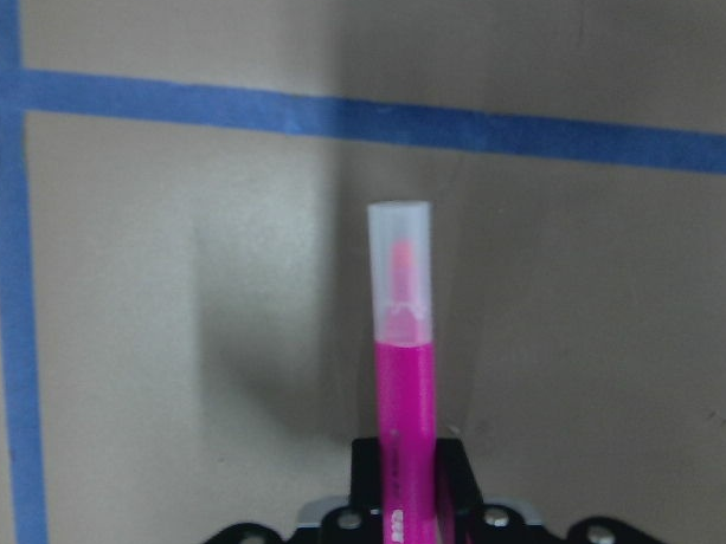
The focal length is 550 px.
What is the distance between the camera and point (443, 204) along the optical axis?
148mm

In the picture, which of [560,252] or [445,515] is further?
[560,252]

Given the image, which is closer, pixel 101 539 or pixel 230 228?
pixel 230 228

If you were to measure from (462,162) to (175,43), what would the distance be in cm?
7.8

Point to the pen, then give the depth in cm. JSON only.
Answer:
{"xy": [402, 393], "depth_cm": 14.0}

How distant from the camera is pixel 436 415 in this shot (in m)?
0.164

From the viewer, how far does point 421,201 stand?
14.8 centimetres

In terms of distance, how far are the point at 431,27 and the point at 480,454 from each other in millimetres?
121

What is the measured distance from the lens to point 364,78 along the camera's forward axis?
0.140m

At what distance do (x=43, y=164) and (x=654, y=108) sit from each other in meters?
0.159

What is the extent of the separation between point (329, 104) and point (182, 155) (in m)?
0.041

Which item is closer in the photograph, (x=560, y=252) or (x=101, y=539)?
(x=560, y=252)

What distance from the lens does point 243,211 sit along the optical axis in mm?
149

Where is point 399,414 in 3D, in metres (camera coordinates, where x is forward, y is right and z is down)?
(0.140, 0.009, 0.036)

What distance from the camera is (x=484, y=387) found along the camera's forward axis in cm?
16.2

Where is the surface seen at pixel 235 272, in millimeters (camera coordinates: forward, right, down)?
(153, -35, 0)

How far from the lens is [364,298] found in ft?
0.508

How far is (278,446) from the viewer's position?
167mm
